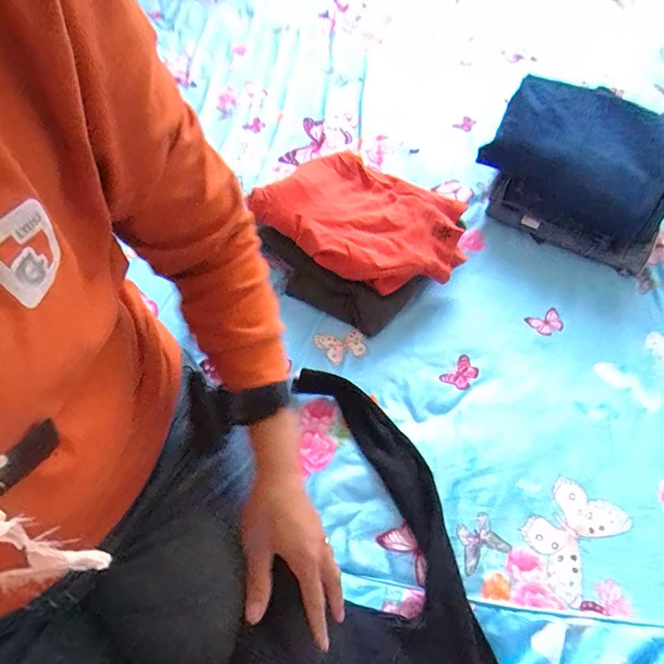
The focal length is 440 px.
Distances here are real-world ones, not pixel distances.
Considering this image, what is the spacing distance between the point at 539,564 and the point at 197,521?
35.9 centimetres

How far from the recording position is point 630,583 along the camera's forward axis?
1.529 feet

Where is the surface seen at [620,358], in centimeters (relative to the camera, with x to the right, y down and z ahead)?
(41.7, 3.9, 63.9)

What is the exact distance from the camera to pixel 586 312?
2.248 ft

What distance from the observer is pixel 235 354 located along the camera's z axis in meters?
0.360

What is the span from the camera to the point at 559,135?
751mm

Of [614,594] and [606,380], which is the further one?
[606,380]

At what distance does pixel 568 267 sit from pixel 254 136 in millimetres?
670

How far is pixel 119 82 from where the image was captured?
21.9cm

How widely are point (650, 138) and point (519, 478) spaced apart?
22.46 inches

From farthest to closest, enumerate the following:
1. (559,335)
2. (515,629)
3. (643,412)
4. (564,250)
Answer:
(564,250), (559,335), (643,412), (515,629)

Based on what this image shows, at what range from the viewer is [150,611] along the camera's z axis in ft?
1.233

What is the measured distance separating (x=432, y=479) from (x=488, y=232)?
1.552 ft

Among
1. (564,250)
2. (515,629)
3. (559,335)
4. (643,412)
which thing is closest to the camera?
(515,629)

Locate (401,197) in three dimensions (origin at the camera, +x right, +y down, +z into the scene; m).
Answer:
(0.109, -0.211, 0.698)

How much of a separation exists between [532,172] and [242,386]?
26.13 inches

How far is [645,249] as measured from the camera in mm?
715

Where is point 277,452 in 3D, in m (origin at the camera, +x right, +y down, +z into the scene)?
(-0.045, 0.100, 0.366)

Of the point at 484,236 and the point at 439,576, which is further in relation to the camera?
the point at 484,236

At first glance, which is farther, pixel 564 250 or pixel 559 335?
pixel 564 250

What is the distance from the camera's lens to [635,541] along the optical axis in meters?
0.493

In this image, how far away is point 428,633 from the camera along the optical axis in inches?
16.94

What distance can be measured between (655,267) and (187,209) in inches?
31.25
